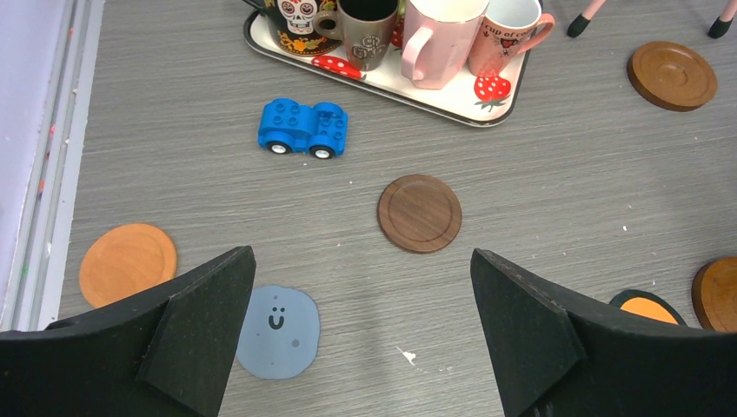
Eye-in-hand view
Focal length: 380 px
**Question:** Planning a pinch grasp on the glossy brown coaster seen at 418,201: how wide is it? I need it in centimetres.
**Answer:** Around 8.9 cm.

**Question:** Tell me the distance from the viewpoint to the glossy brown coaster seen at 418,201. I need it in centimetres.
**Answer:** Around 40.4 cm.

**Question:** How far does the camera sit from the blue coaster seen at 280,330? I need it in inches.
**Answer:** Around 13.8 in.

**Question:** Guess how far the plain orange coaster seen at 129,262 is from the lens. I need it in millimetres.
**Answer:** Around 364 mm.

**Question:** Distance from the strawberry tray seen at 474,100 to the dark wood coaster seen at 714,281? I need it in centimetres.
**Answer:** Around 31.7 cm.

